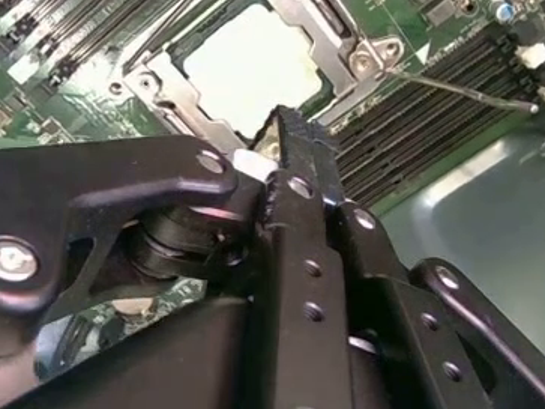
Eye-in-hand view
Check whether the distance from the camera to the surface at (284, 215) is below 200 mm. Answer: yes
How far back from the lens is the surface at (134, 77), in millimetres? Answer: 226
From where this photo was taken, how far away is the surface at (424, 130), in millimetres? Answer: 248
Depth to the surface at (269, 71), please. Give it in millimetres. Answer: 225
